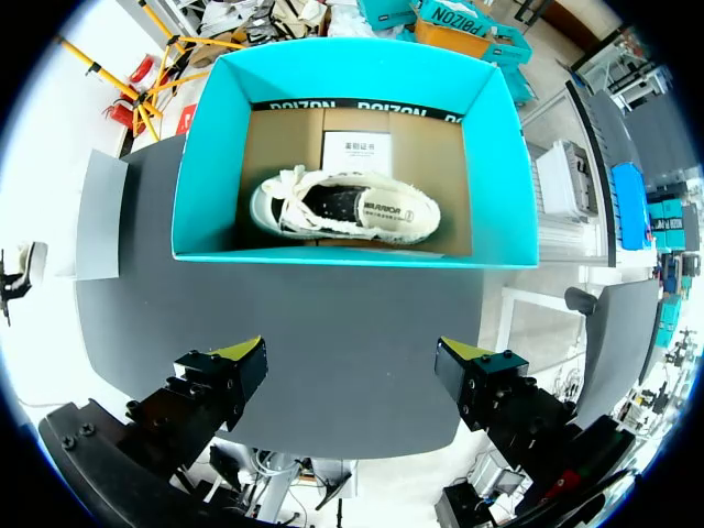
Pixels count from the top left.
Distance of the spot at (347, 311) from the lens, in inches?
13.8 in or so.
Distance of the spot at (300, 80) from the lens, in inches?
10.6 in or so.
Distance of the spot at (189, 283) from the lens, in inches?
13.6 in or so.
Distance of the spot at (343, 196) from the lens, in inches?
10.7 in or so.
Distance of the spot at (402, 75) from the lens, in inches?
9.9 in or so.
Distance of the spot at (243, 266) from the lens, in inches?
13.7 in or so.
